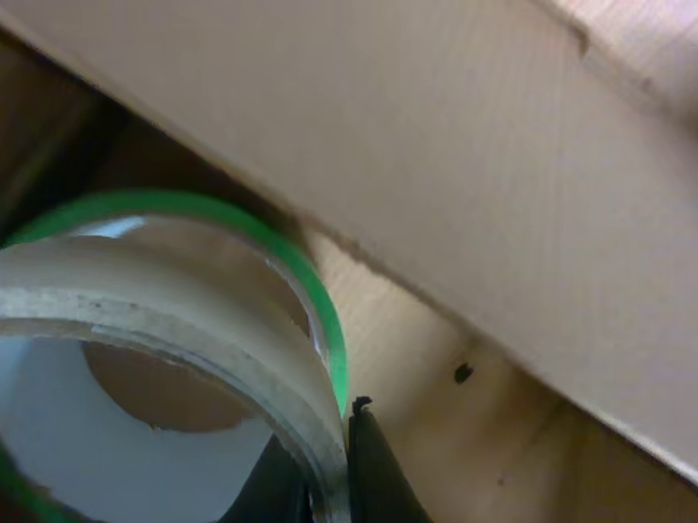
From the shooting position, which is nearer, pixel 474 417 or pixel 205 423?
pixel 205 423

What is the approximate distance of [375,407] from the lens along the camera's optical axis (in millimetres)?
173

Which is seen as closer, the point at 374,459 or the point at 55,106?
the point at 374,459

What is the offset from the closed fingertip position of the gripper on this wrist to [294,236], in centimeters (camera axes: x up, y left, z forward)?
(4.3, 1.5, 6.4)

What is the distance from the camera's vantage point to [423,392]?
175 millimetres

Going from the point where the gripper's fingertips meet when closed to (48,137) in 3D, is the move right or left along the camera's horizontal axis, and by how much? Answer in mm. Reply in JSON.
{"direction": "left", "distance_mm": 92}

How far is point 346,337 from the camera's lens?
167 mm

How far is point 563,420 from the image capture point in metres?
0.176

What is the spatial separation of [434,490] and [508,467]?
0.099 ft

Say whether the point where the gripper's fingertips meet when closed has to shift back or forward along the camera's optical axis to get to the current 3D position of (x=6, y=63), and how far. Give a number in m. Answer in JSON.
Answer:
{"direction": "forward", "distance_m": 0.046}

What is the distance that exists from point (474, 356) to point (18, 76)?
0.588 feet

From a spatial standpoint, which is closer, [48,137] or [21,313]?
[21,313]

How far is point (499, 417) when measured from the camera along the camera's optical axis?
0.180 m

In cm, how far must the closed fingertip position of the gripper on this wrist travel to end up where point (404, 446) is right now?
9.2

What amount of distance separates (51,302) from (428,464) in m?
0.155

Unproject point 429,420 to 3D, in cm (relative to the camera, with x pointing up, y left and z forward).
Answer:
(-5.9, -3.0, 17.7)

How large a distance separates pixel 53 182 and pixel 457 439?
0.167m

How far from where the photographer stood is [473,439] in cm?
18.0

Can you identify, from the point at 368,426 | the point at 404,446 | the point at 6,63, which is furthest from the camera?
the point at 404,446

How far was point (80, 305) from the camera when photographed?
2.34 inches

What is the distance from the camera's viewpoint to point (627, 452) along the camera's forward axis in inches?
5.83

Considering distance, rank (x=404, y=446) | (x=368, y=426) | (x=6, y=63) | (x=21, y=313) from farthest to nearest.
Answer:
(x=404, y=446)
(x=6, y=63)
(x=368, y=426)
(x=21, y=313)

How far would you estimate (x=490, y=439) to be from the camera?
0.181 metres

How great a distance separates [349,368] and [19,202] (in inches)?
4.82

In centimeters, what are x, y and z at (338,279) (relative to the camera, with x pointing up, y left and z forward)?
(-0.6, 0.4, 16.4)

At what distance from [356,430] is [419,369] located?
0.095m

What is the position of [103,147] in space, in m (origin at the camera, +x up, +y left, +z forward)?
(0.037, 0.079, 0.148)
